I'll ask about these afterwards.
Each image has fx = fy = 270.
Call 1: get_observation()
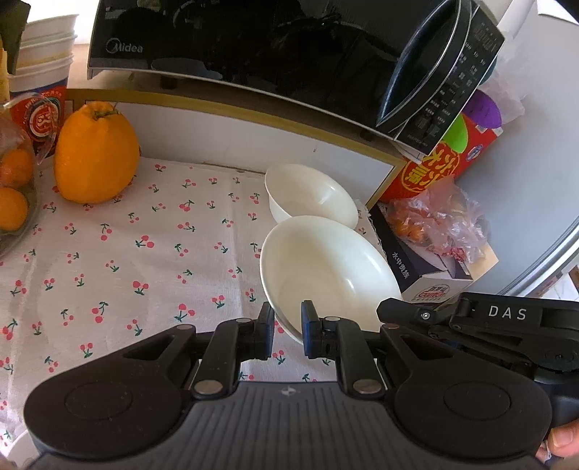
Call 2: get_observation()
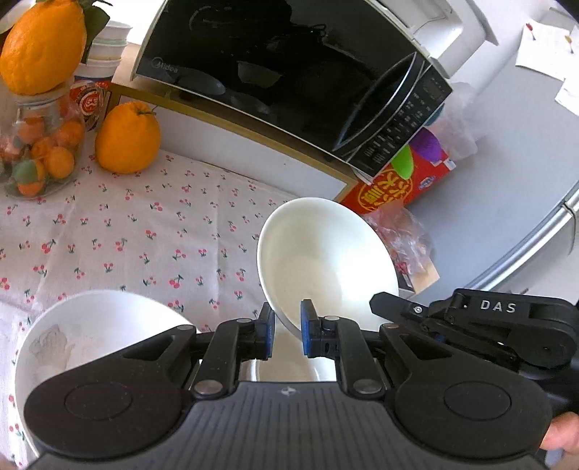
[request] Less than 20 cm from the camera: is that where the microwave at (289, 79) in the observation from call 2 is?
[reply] No.
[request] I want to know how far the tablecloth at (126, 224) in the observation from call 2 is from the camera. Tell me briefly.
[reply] It's about 27.5 cm away.
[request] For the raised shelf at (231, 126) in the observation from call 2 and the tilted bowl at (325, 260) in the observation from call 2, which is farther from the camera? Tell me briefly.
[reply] The raised shelf is farther.
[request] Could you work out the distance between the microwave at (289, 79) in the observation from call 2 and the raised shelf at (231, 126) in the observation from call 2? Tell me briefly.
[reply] 13.2 cm
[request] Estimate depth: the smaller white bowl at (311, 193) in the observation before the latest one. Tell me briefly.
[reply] About 33.4 cm from the camera.
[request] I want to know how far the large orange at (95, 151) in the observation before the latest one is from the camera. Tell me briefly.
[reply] Roughly 17.5 cm.
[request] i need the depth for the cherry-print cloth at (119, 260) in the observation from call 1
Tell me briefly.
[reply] Its depth is about 19.9 cm.
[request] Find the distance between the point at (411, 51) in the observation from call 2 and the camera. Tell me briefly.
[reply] 29.6 cm, roughly.
